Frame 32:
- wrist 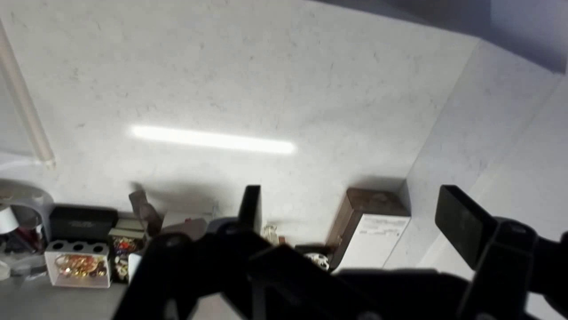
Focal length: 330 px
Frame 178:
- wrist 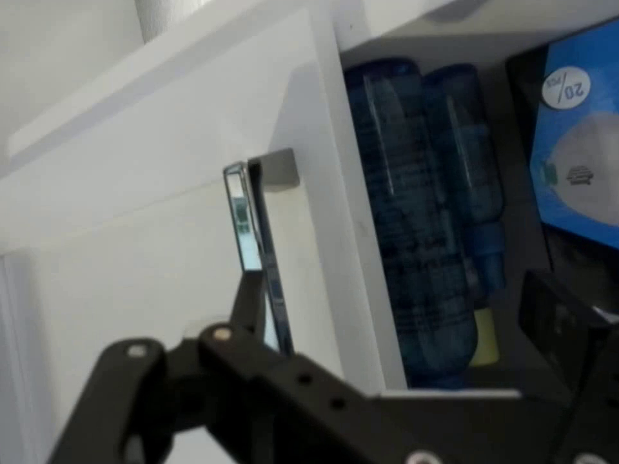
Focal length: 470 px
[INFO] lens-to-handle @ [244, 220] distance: 183 millimetres.
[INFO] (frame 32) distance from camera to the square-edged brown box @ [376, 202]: 700 millimetres.
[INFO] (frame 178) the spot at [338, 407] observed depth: 84 millimetres.
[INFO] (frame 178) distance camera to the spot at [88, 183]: 300 millimetres.
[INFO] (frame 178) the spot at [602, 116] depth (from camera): 238 millimetres.
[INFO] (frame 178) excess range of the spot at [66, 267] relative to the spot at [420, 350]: 85 millimetres.
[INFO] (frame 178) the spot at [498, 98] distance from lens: 268 millimetres.
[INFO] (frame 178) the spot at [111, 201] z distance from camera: 287 millimetres.
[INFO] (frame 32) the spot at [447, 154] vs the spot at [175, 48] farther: The spot at [447, 154].
